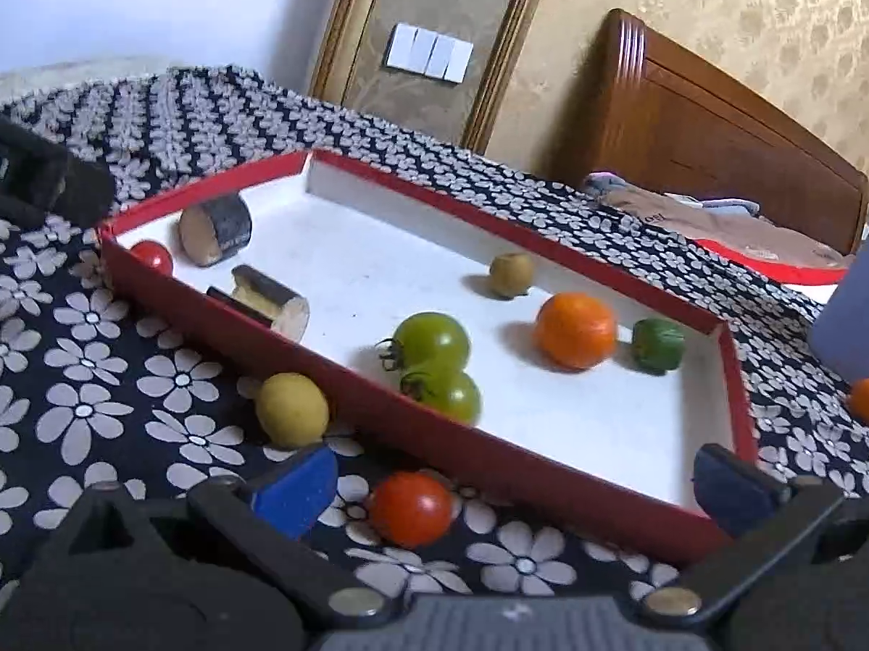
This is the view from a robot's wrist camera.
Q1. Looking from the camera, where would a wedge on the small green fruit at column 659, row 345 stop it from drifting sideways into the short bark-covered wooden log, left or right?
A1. left

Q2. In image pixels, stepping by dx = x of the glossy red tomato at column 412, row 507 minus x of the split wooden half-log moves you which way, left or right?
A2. right

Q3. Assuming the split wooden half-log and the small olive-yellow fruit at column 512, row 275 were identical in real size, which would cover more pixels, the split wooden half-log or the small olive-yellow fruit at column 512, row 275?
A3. the split wooden half-log

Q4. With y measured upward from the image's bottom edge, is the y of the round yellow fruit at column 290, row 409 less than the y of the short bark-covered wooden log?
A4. yes

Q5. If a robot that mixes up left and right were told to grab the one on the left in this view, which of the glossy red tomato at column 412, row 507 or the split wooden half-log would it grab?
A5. the glossy red tomato

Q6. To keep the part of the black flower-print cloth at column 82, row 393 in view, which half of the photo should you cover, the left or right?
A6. right

